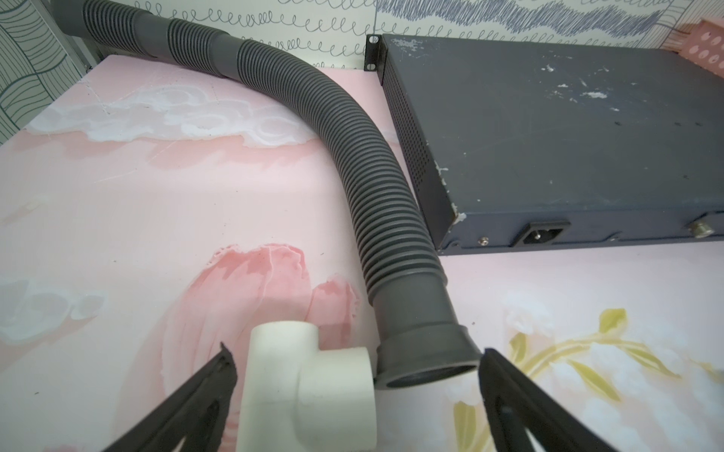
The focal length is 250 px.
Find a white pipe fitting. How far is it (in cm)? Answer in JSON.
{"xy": [307, 399], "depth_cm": 10.6}
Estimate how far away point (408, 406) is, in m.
0.136
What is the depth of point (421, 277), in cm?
13.1
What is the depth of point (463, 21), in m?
0.359
